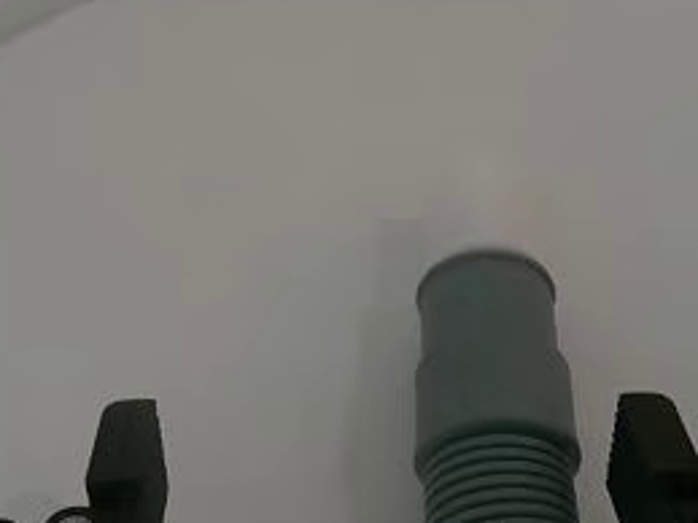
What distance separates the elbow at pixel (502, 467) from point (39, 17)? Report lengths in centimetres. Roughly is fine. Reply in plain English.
Straight-line distance, the elbow at pixel (502, 467) to point (39, 17): 18 centimetres.
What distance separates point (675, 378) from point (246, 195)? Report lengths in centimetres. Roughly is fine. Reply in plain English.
Straight-line distance, point (675, 378) to point (246, 195): 9 centimetres.
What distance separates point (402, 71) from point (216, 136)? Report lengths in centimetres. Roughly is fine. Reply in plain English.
Straight-line distance, point (402, 71) to point (216, 136): 5 centimetres.
